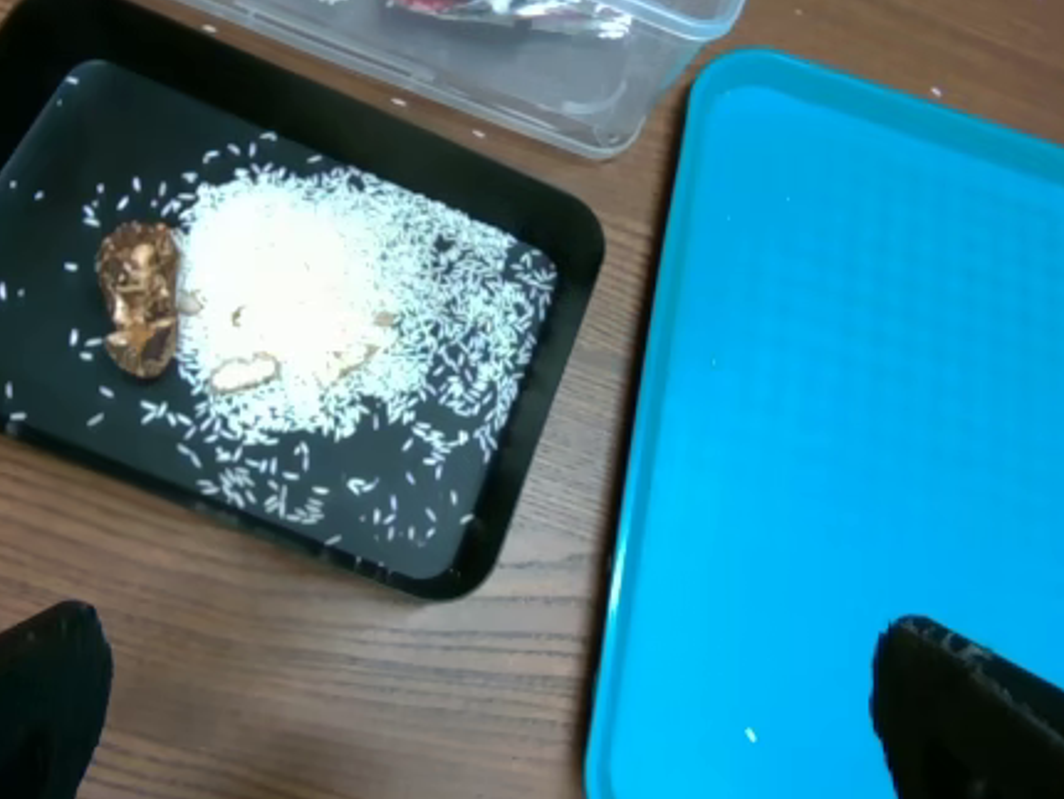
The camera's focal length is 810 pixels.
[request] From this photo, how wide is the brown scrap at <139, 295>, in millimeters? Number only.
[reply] 28
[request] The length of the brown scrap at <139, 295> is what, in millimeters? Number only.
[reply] 64
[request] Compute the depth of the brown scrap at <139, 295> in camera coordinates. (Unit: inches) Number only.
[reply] 12.7
